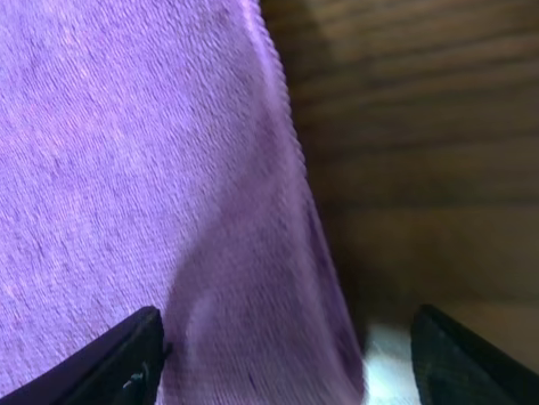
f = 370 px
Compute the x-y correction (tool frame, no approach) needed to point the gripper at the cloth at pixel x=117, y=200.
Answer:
Left 2.0 in, up 0.9 in.
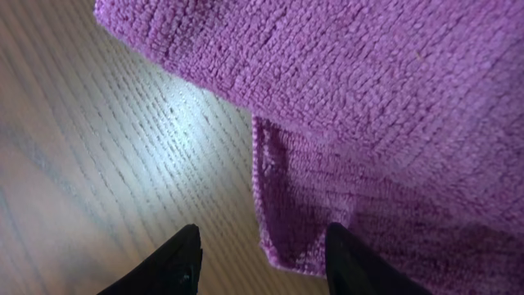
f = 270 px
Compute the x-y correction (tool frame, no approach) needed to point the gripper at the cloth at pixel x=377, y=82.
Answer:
Right 1.4 in, up 2.2 in.
